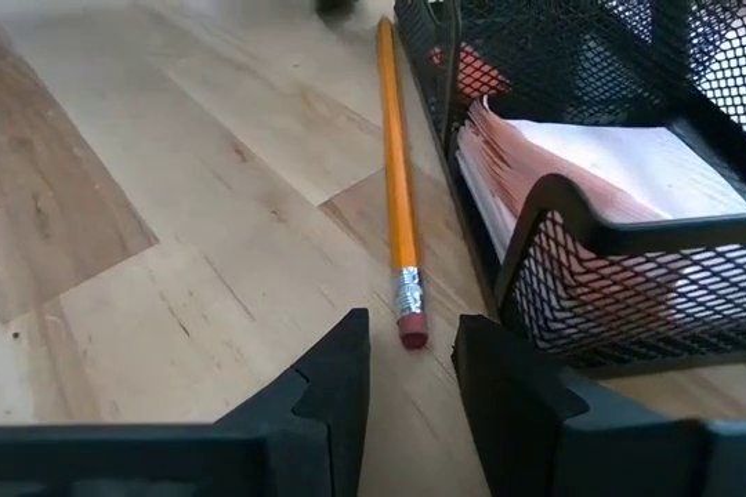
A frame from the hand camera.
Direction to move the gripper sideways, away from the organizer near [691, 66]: left.
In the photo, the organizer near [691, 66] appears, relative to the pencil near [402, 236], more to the right.
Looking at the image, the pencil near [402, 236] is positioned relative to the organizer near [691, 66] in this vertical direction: down.
